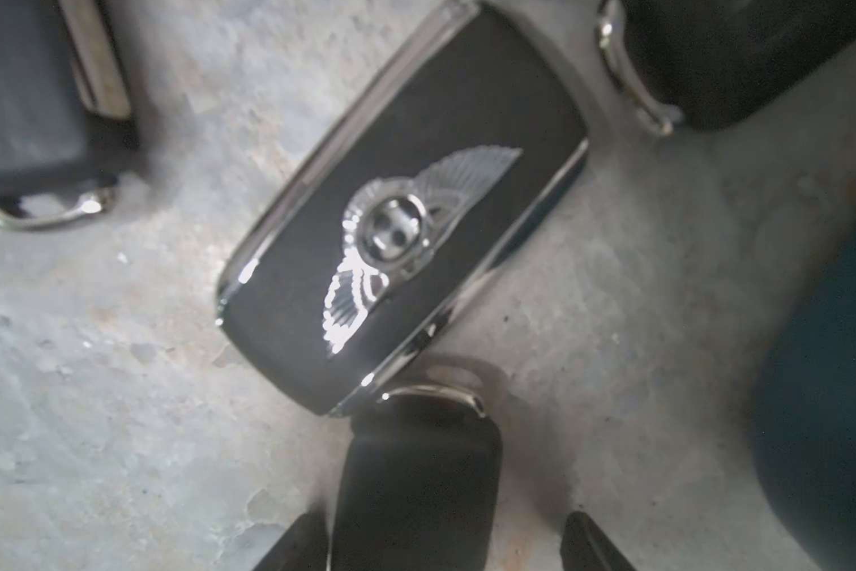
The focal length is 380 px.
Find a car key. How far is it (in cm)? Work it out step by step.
Position in the image: (451, 157)
Opposite edges: (322, 141), (484, 281)
Size in the image = √((484 − 322)² + (281 − 141)²) = 214 px
Physical size ≈ 3.4 cm
Depth = focal length × physical size / size in the image = 380 × 3.4 / 214 = 6.0 cm
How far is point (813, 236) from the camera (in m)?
0.080
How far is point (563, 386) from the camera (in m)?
0.089
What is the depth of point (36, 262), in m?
0.079
